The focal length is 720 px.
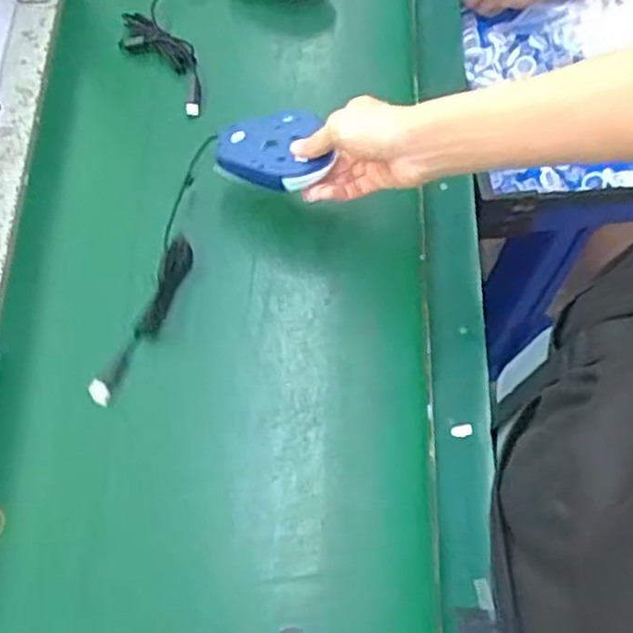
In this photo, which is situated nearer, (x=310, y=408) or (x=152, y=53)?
(x=310, y=408)

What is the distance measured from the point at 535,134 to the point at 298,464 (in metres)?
0.309

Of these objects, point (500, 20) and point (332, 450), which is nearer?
point (332, 450)

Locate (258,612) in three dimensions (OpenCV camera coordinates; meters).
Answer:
(-0.045, 0.231, 0.551)

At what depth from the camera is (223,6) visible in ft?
2.668

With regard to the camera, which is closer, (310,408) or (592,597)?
(592,597)

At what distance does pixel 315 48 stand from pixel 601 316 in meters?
0.484

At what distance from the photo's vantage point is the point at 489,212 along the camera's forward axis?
0.864 metres

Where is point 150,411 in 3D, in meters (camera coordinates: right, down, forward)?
(-0.144, 0.082, 0.616)

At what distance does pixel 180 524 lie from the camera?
0.579m

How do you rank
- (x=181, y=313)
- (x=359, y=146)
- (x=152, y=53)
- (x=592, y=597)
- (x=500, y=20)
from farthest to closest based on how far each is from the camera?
1. (x=500, y=20)
2. (x=152, y=53)
3. (x=181, y=313)
4. (x=359, y=146)
5. (x=592, y=597)

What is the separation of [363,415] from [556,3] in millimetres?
687

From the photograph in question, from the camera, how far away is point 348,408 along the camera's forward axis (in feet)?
2.043

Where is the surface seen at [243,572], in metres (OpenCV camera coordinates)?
(-0.058, 0.204, 0.564)

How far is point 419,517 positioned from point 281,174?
1.018 feet

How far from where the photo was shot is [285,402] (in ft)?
2.046

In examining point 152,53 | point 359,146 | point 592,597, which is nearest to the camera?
point 592,597

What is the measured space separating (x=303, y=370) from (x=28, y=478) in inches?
9.90

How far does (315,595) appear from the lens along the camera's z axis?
21.90 inches

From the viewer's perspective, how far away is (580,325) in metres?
0.461

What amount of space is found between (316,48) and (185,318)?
340 mm

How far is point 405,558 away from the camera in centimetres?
57.2

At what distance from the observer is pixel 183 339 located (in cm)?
65.1
